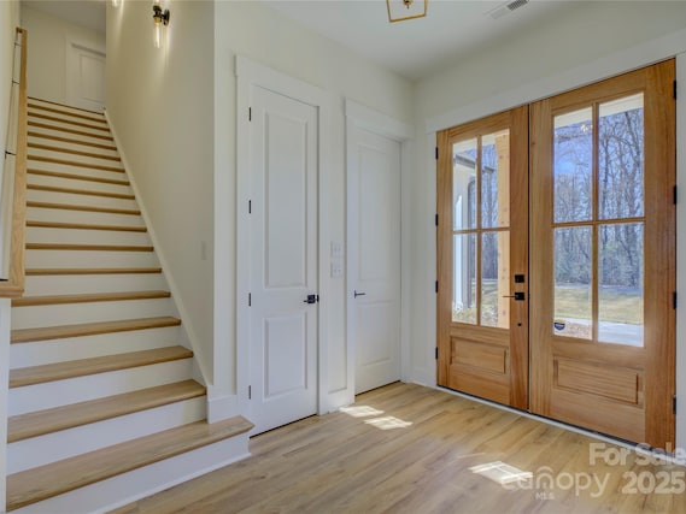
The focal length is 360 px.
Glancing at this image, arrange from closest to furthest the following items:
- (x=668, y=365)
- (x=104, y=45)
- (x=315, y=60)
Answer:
(x=668, y=365) < (x=315, y=60) < (x=104, y=45)

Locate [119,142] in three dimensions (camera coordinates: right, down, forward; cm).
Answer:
(-278, -142, 436)

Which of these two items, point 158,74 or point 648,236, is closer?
point 648,236

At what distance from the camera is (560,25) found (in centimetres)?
280

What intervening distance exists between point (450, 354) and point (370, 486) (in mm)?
1721

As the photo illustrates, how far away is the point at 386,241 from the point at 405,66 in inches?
66.5

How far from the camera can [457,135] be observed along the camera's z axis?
342 cm

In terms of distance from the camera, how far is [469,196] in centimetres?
334

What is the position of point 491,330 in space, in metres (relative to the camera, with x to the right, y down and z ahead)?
(1.28, 0.64, 3.19)

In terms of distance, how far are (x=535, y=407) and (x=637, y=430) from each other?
618 millimetres

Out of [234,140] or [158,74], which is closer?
[234,140]

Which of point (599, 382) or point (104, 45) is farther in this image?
point (104, 45)

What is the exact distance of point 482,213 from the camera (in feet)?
10.7

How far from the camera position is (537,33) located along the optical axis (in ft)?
9.59

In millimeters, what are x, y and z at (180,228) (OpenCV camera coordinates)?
(-1284, -229, 2785)

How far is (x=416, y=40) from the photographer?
3082 mm

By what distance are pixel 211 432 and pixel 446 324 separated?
89.6 inches

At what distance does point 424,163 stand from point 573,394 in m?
2.34

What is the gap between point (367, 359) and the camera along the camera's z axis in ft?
11.5

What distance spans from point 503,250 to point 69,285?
11.5 ft

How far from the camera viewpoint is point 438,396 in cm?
338

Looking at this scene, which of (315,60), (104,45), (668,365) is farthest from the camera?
(104,45)

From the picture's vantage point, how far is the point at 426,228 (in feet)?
12.0
